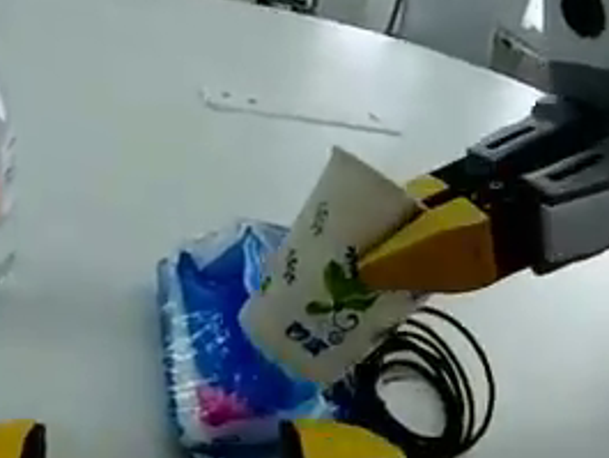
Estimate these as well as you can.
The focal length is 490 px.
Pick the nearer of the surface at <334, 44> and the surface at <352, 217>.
the surface at <352, 217>

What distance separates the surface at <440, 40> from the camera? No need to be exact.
127 in

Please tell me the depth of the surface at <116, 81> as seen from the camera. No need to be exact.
21 in

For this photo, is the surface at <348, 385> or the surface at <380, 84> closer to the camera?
the surface at <348, 385>

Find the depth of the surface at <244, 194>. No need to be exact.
17 in

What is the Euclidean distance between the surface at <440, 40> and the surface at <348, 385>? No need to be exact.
134 in

